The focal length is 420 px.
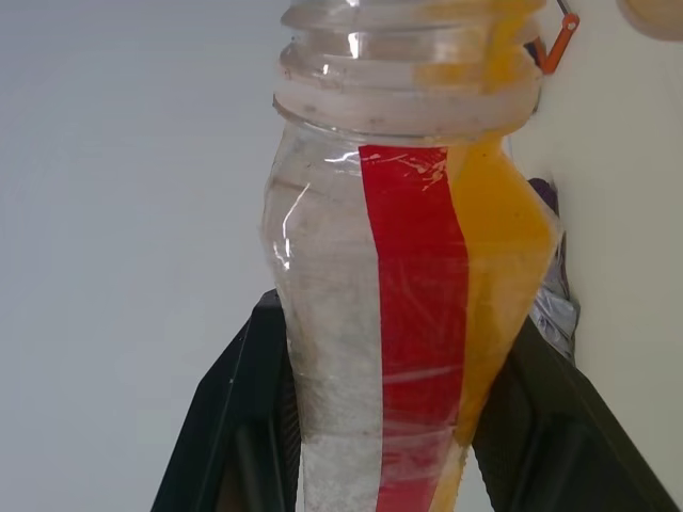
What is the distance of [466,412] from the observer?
0.229ft

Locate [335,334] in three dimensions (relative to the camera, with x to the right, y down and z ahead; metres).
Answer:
(-0.001, 0.012, 0.064)

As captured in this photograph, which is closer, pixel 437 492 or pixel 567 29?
pixel 437 492

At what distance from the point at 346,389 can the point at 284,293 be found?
19 millimetres

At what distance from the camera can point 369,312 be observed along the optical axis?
6.1cm

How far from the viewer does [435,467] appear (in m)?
0.08

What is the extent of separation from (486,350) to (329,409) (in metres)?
0.03

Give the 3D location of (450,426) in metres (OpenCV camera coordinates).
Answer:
(0.018, 0.028, 0.071)

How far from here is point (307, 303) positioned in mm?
63

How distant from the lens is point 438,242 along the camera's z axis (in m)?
0.06

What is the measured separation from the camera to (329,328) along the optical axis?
64mm

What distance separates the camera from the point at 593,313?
0.40 m

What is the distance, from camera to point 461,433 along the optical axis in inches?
2.86

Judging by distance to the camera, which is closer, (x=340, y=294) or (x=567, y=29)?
(x=340, y=294)

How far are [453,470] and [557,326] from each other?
1.340 feet

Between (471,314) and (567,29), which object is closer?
(471,314)

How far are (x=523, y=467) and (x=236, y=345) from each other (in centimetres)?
4.9

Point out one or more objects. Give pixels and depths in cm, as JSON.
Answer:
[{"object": "bottle", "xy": [406, 321], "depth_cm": 6.1}]
